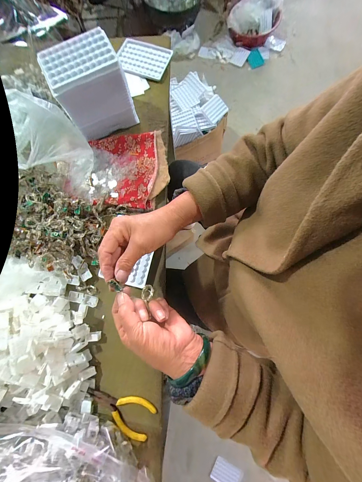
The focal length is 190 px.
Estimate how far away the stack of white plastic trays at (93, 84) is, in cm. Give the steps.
Opposite edges: (68, 39), (110, 134)
True span parallel to the image plane ≈ 20.6 cm
Apparent span = √((110 - 68)² + (134 - 39)²) = 104 px
Distance from the camera = focal length · true span / apparent span = 190 · 20.6 / 104 = 37.6 cm
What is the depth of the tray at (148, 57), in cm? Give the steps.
Opposite edges: (117, 52), (167, 66)
True span parallel to the image plane ≈ 13.0 cm
Apparent span = √((167 - 117)² + (66 - 52)²) = 52 px
Distance from the camera = focal length · true span / apparent span = 190 · 13.0 / 52 = 47.5 cm
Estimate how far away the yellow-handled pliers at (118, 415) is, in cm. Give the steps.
Opposite edges: (88, 388), (156, 414)
True span parallel to the image plane ≈ 12.5 cm
Apparent span = √((156 - 88)² + (414 - 388)²) = 73 px
Distance from the camera = focal length · true span / apparent span = 190 · 12.5 / 73 = 32.5 cm
